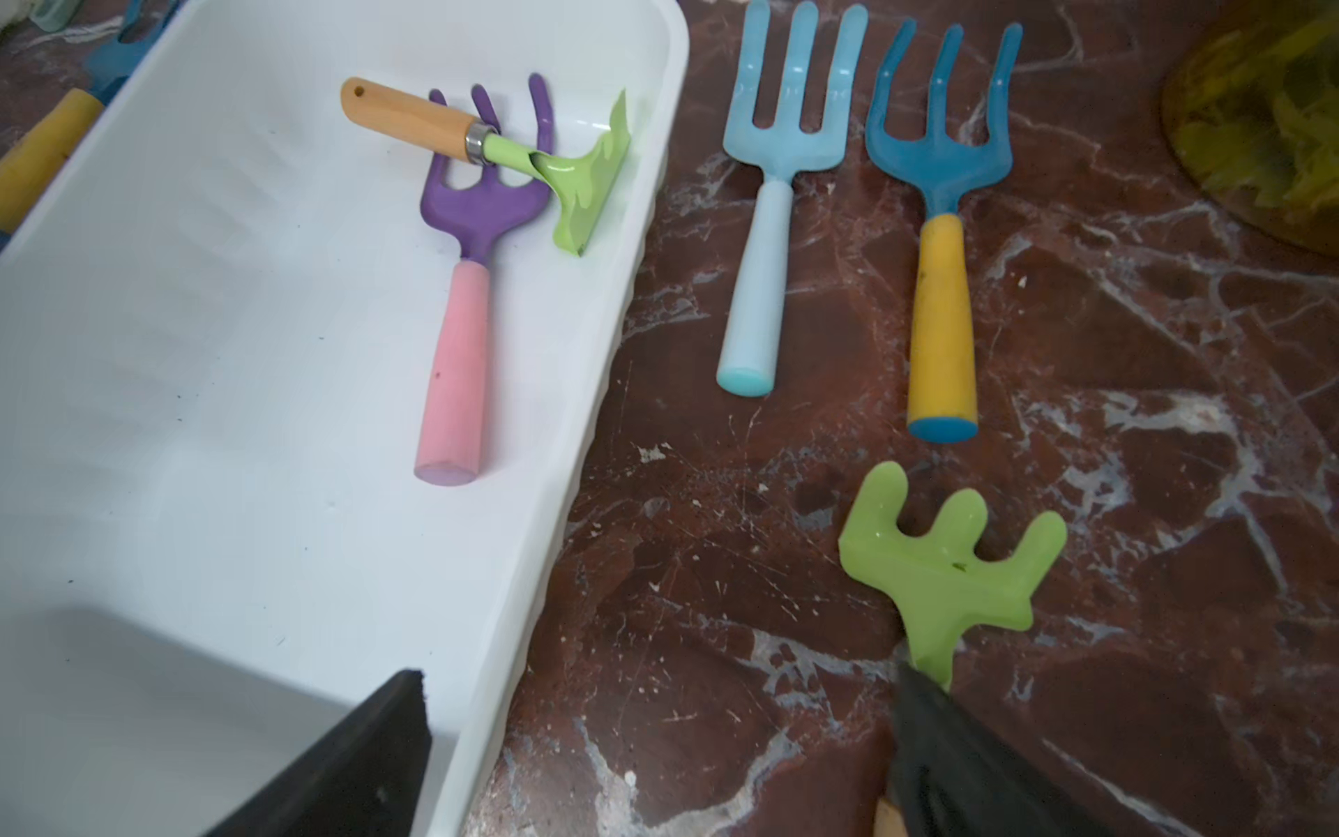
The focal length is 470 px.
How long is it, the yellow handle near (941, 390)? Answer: 10.3 cm.
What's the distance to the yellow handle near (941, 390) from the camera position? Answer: 19.3 cm.
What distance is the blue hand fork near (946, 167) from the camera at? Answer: 24.1 cm.
